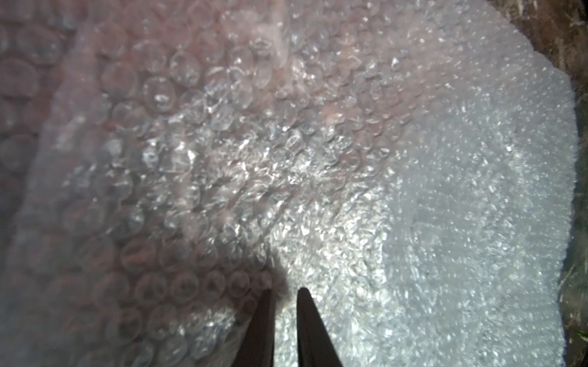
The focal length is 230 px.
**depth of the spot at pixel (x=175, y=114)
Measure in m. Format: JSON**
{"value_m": 0.079}

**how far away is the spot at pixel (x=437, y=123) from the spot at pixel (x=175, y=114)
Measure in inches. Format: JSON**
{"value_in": 5.9}

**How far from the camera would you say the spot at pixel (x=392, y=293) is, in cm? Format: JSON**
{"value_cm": 13.7}

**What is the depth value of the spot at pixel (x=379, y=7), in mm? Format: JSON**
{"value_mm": 121}

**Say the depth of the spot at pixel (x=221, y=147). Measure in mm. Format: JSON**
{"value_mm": 87}

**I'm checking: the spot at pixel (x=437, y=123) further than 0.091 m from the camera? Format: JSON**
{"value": true}

